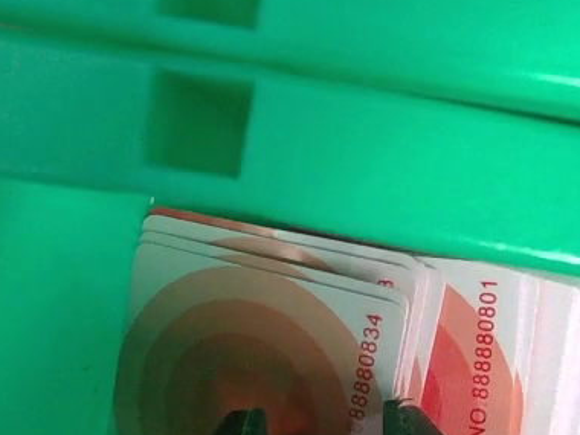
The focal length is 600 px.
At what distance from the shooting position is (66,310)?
9.6 centimetres

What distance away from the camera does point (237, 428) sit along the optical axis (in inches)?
3.33

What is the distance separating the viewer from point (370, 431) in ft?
0.316

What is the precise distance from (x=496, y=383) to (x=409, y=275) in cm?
2.4

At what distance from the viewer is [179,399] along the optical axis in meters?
0.104

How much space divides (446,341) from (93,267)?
0.194 feet

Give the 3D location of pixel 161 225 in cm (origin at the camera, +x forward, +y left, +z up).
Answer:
(10.1, 2.1, -0.1)

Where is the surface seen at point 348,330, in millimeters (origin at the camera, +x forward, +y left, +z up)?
(98, -10, -19)

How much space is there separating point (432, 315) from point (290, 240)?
0.027m

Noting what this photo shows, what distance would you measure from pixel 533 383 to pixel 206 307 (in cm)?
5.7

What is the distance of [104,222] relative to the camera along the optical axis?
0.098 metres

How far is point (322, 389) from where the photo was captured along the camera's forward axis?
99 millimetres

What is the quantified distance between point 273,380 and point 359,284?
22 millimetres

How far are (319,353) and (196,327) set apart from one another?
2.2cm

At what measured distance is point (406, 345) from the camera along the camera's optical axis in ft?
0.322

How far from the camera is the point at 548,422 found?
9.8 centimetres

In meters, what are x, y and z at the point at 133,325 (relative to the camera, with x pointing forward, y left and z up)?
(0.105, 0.027, -0.019)

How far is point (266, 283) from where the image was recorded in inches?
3.92
